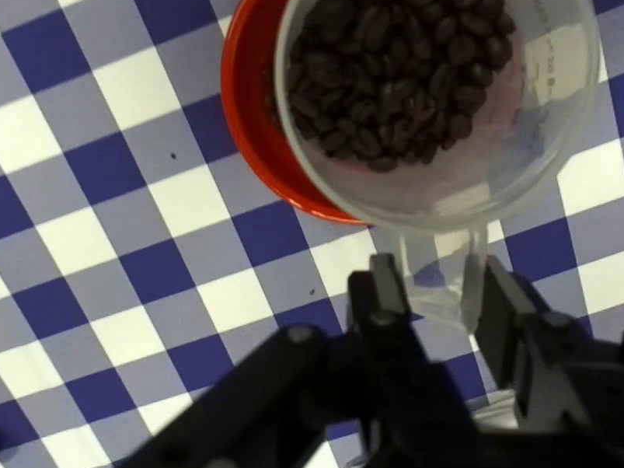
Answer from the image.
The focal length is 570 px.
Query: Which is nearer in depth, the bowl @ [249, 99] or the spot at [317, 407]?
Result: The spot at [317, 407]
Query: Is the spot at [61, 140] more distant from the camera than 20 cm? Answer yes or no.
Result: Yes
Query: Tell me how far into the scene the spot at [157, 316] sits, measured from the camera.
Result: 42.5 cm
Query: Find the depth of the spot at [59, 281].
Result: 41.8 cm
Query: camera to the spot at [181, 162] distance pls
Result: 38.4 cm
Query: what is distance of the spot at [182, 232] to the camera
Result: 40.2 cm
Query: I need the actual distance from the spot at [61, 140] to the spot at [157, 316], not the on-screen one.
Result: 14.0 cm
